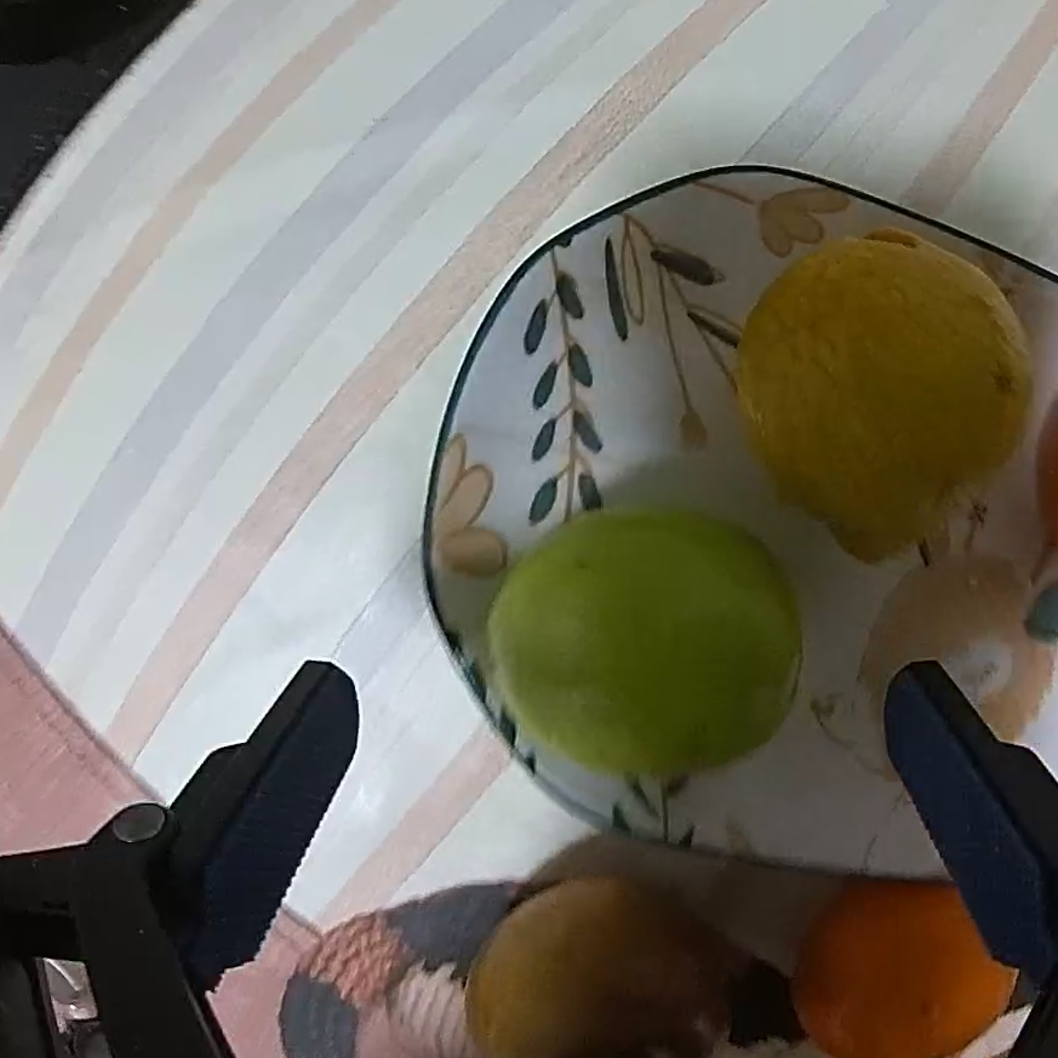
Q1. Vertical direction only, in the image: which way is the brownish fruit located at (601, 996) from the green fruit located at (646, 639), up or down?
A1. down

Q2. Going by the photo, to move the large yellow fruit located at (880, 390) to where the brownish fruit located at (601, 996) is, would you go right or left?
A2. left

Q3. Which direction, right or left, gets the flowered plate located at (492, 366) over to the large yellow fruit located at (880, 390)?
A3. right

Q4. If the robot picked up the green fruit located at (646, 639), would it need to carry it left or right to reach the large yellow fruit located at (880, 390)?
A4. right

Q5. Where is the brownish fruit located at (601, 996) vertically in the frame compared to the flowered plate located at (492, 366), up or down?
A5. down

